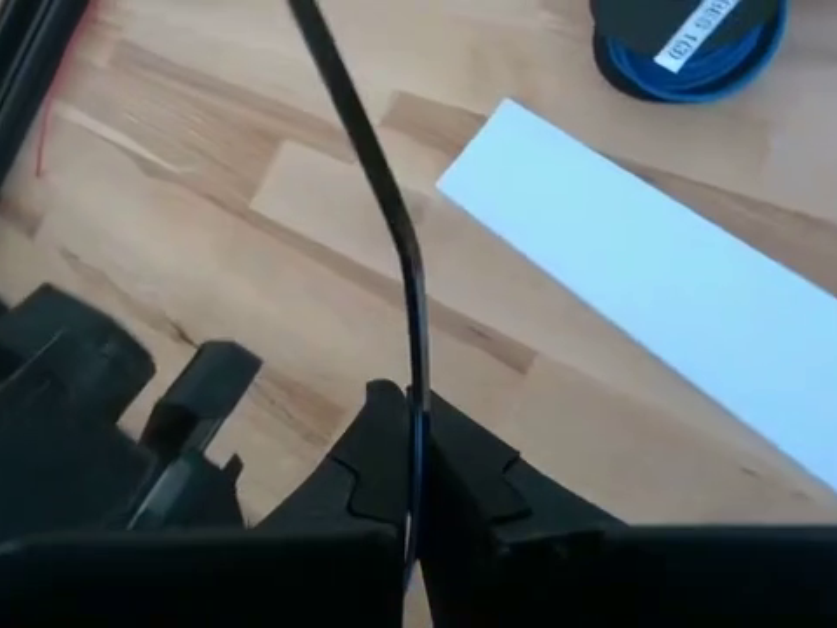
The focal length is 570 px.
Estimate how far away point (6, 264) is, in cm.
40.4
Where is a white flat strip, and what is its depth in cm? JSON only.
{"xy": [673, 314], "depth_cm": 21.4}
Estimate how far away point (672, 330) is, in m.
0.21
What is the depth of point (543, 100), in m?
0.25
